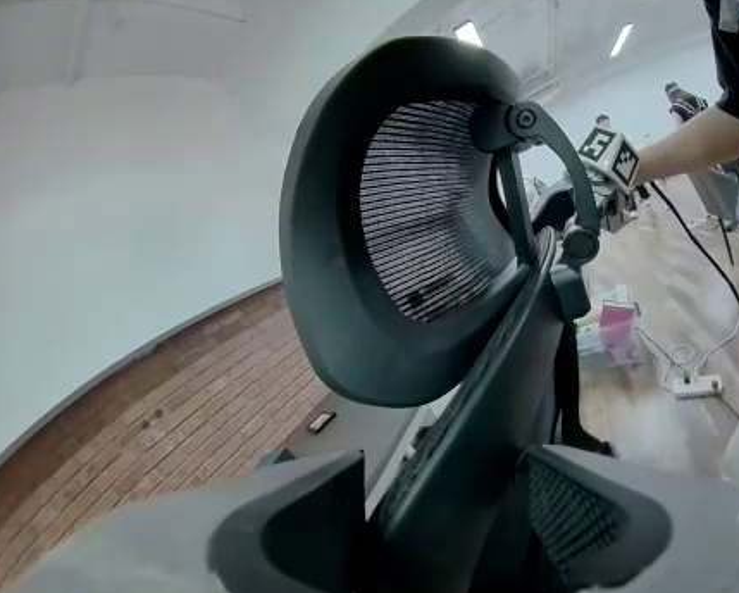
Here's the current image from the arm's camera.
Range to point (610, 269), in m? 1.808 m
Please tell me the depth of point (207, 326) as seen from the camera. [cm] 115.1 cm
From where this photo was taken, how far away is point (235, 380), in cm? 114.6 cm
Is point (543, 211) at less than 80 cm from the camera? yes
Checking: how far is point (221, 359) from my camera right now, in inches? 44.9 in
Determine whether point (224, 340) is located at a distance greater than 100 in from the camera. no
